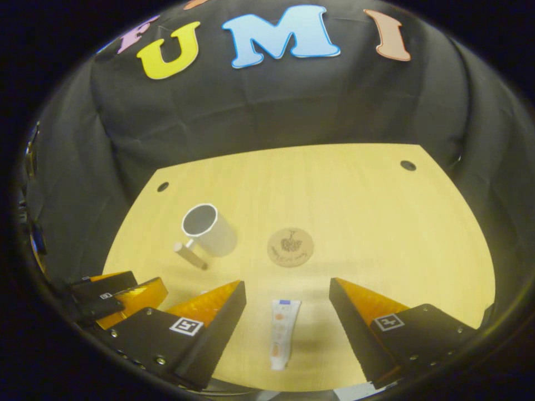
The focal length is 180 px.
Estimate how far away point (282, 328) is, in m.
0.25
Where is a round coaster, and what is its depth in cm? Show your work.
Location: (291, 245)
Opposite edges: (267, 247), (312, 247)
Span in pixels = 312 − 267 = 45 px
True span ≈ 8.9 cm
Distance from the camera = focal length × true span ÷ span in pixels = 180 × 8.9 ÷ 45 = 35.6 cm
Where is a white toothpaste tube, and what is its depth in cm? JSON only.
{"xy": [286, 307], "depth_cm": 28.1}
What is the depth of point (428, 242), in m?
0.29
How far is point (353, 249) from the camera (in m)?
0.33
